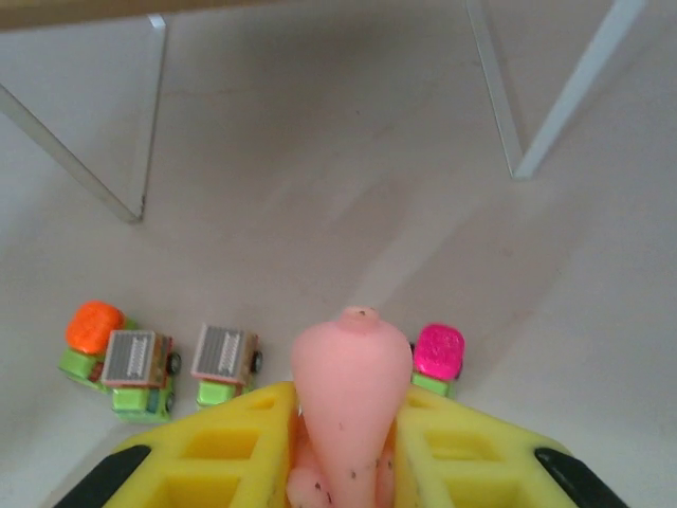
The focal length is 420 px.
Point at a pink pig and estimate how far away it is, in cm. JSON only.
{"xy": [351, 362], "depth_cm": 7.8}
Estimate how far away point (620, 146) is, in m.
0.300
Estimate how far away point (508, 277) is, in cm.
26.8
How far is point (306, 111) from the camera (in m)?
0.331
